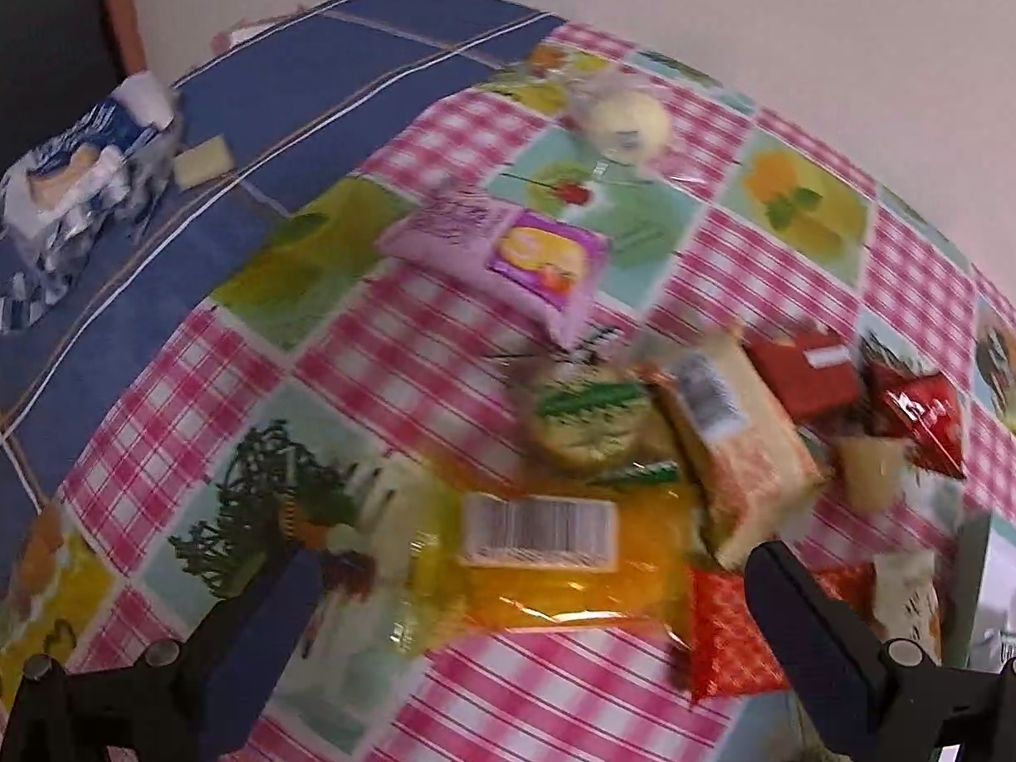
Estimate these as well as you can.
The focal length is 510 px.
1. Sliding the beige packet at pixel <740, 445> straight sideways in the image until it meets the purple packet at pixel <507, 246>, which direction would it travel: left or right?
left
2. If each half of the frame held a separate inventory, which half's inventory, right or left, would contain the beige packet at pixel <740, 445>?
right
